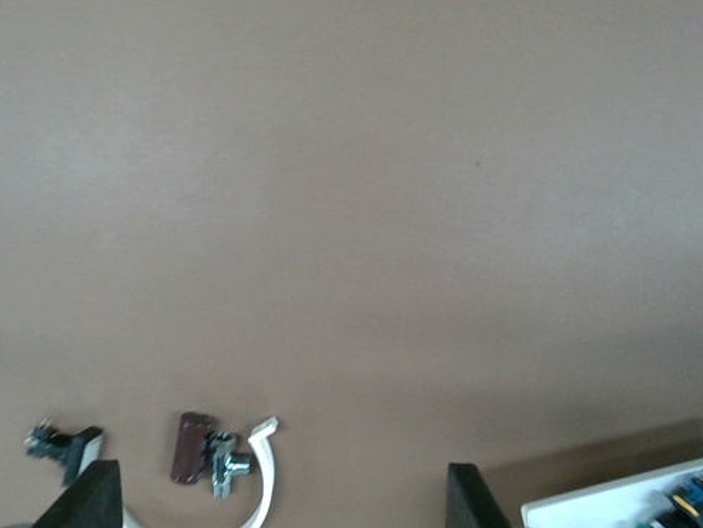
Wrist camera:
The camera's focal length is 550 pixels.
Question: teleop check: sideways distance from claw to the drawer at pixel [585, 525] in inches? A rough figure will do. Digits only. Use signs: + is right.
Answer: +9

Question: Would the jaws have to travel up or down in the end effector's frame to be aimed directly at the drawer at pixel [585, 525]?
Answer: down

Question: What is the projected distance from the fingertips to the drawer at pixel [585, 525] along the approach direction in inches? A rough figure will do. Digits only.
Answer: 12

